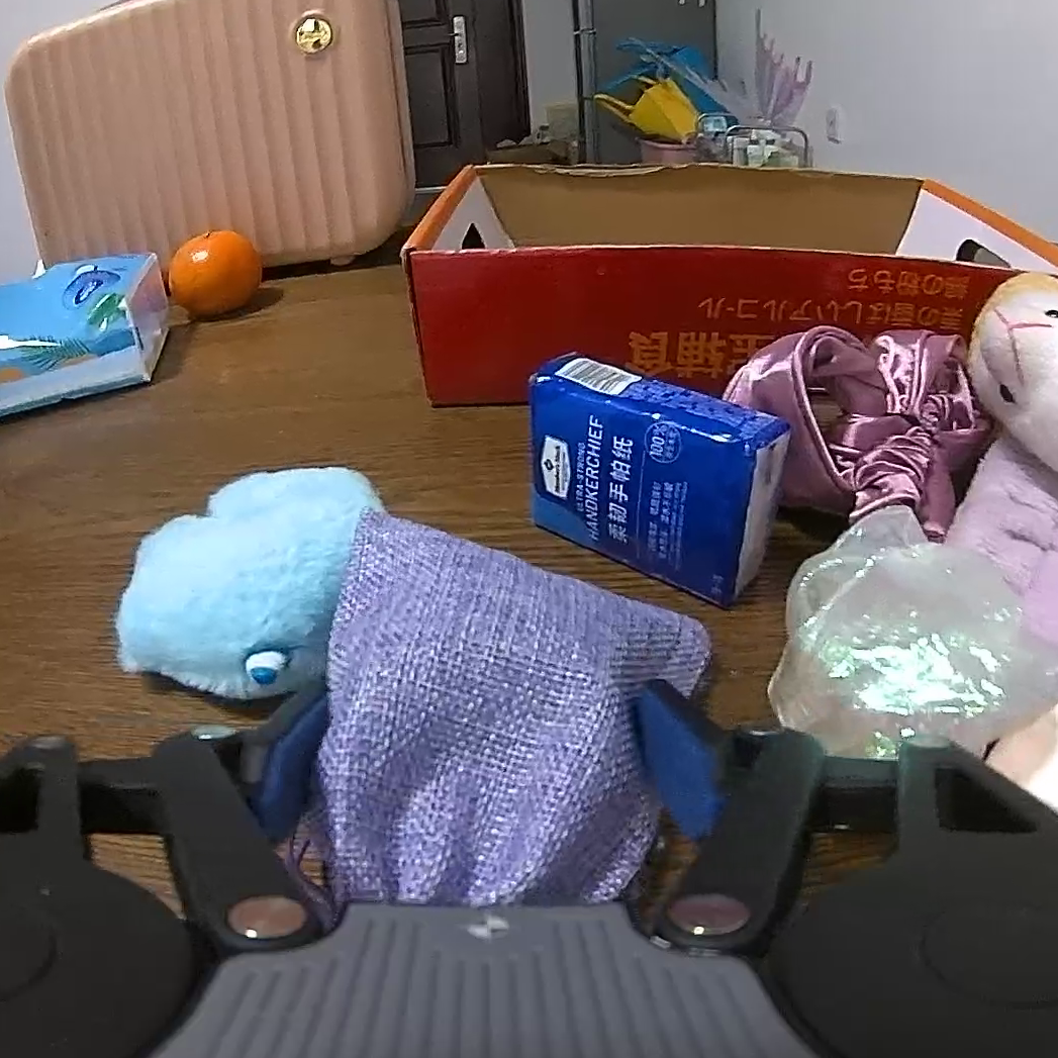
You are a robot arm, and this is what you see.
**Question:** Suppose each object is pasted where the other one was. Is the purple pouch now to the left or right of the blue handkerchief pack?
**Answer:** right

**Question:** With x set to the blue handkerchief pack's center column, would img[:, x:] contain the purple pouch's center?
**Answer:** no

**Question:** If I flick the light blue plush toy sideways toward whichever left-or-right border of the image is farthest, does it go left or right?
**Answer:** right

**Question:** Someone sharing the camera's viewpoint is told to glance toward the light blue plush toy. With 12 o'clock straight ahead, should they glance nearer 9 o'clock or 3 o'clock?
**Answer:** 9 o'clock

**Question:** If the camera fired its flash, would the purple pouch catch more of that light than the blue handkerchief pack?
**Answer:** yes

